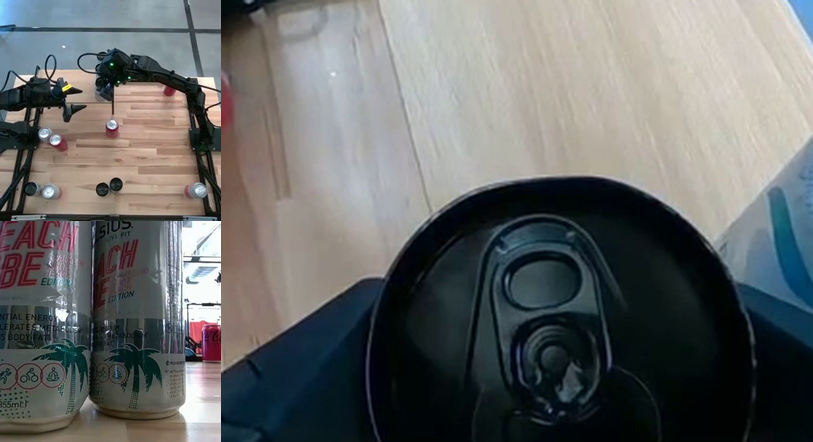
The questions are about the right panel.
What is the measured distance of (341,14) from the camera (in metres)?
0.480

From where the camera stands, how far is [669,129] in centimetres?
27.7

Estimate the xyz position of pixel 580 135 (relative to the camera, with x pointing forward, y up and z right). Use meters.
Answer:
(0.276, 0.038, 0.028)

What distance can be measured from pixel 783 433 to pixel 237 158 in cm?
42.3

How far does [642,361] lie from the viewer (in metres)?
0.090

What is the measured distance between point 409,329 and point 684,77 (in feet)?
0.760

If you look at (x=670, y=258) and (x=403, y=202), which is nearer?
(x=670, y=258)

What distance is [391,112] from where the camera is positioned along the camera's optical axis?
0.449 metres

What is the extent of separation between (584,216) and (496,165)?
17.8 cm

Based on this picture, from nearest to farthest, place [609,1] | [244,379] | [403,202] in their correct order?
1. [244,379]
2. [609,1]
3. [403,202]

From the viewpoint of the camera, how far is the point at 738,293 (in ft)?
0.302

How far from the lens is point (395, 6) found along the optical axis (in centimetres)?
30.3

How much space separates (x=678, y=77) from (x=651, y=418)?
228 mm

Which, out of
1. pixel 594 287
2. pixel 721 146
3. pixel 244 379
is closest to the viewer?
pixel 244 379

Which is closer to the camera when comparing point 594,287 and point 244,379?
point 244,379

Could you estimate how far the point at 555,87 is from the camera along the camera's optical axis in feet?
0.935

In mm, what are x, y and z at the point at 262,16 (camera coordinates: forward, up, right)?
(478, 161, -199)

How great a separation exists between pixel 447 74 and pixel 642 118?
3.60 inches

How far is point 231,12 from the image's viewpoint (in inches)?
18.25

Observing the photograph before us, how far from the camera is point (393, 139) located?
0.441 metres

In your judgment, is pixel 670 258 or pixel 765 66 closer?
pixel 670 258

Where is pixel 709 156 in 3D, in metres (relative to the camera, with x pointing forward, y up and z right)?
(0.273, 0.028, 0.084)

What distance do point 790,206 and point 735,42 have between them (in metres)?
0.208
